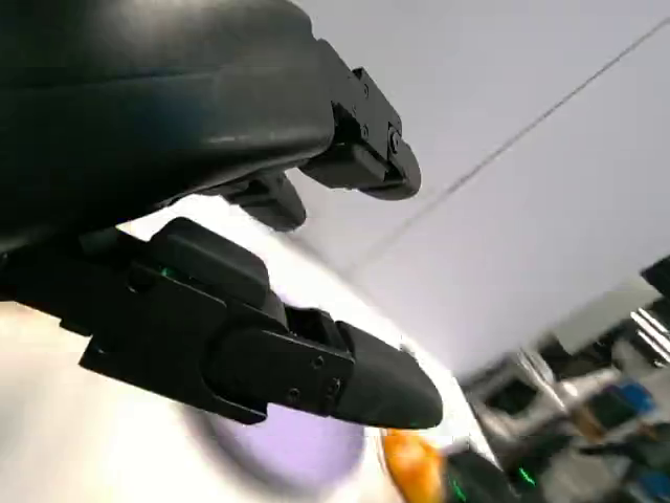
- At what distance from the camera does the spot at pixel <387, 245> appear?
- 0.603 meters
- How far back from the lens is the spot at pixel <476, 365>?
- 0.692 meters
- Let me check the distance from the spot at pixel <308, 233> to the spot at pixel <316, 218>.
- 0.026 meters
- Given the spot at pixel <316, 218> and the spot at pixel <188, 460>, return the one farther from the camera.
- the spot at pixel <316, 218>
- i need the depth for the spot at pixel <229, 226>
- 0.490 meters
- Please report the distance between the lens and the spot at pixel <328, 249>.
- 0.609 meters
